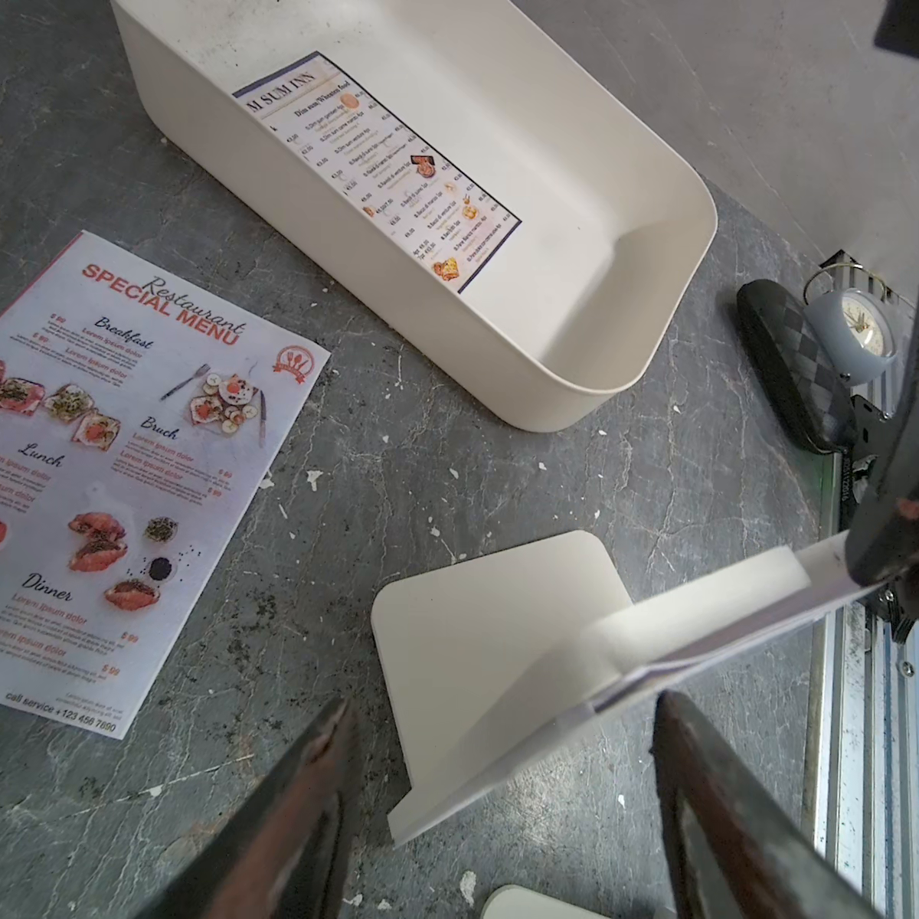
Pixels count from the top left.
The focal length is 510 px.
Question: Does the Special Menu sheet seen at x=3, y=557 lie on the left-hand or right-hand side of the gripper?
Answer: Left.

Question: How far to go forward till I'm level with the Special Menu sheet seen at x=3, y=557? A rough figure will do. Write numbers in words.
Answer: Four inches.

